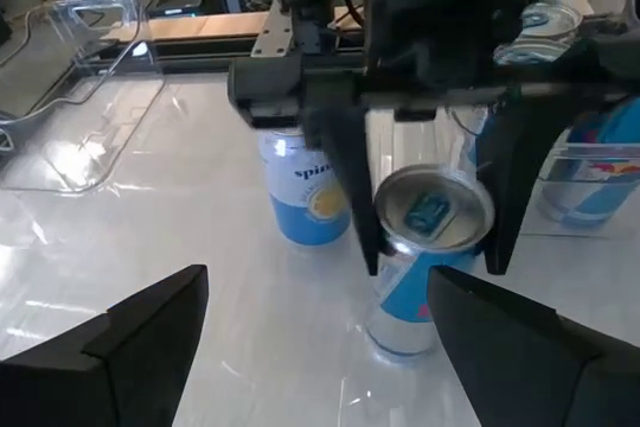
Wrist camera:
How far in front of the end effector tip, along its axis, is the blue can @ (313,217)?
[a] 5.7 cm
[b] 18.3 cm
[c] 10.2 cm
b
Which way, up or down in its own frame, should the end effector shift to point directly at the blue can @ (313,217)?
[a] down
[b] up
a
